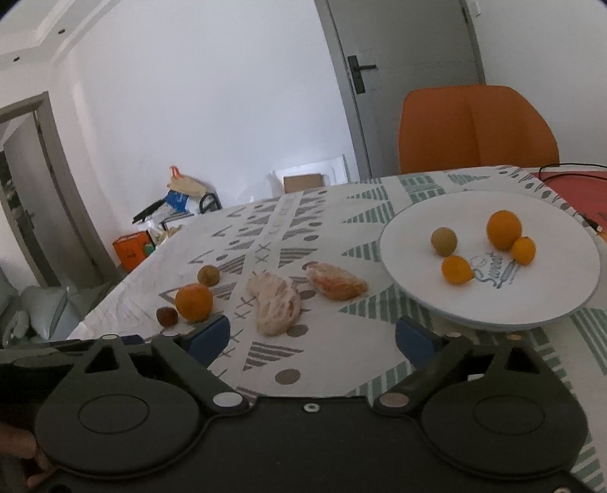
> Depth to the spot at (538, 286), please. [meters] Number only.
0.180
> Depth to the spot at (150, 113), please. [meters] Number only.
1.682
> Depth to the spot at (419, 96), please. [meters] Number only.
0.643
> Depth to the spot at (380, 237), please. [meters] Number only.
0.250
